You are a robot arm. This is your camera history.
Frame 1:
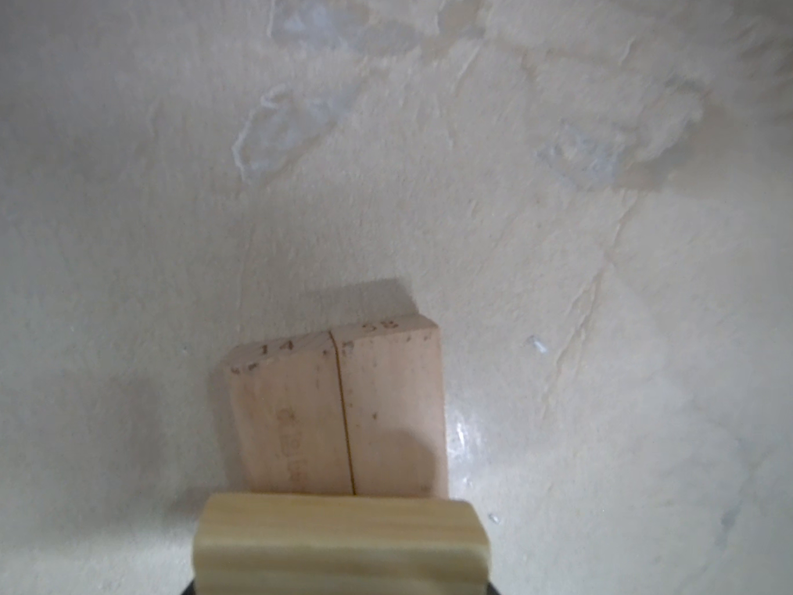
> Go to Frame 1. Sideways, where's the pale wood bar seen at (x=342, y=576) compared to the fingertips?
Right by 0.1 centimetres
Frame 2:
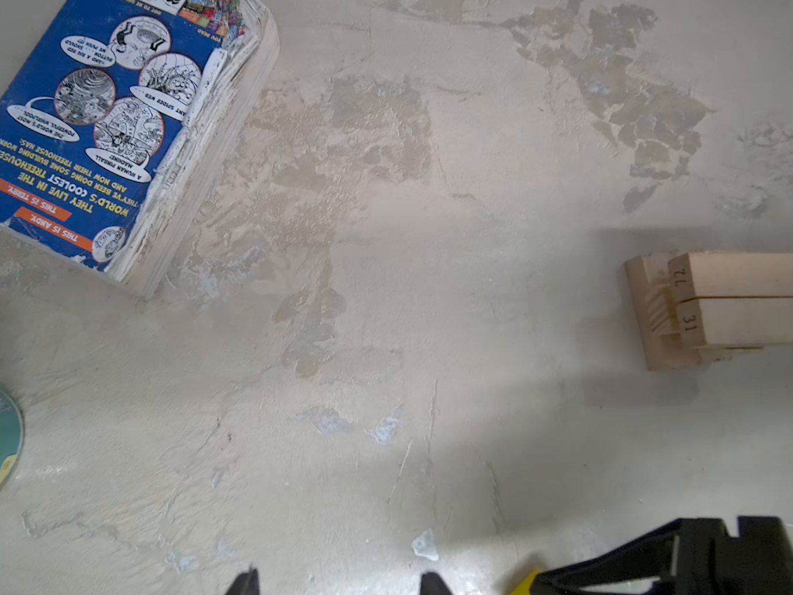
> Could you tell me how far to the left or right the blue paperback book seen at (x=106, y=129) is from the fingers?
Left by 13.8 centimetres
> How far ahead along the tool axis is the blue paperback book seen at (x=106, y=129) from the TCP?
20.5 centimetres
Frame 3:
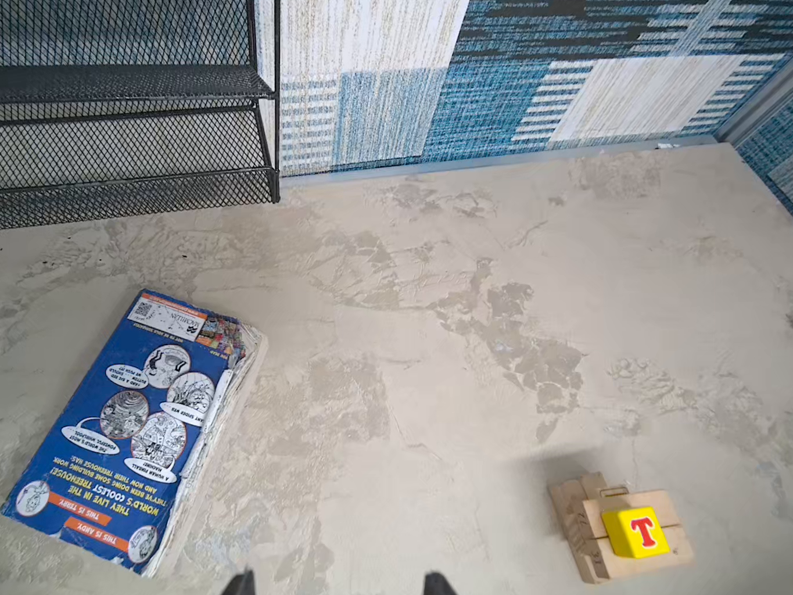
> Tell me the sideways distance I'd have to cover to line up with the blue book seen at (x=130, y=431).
Left by 16.4 centimetres
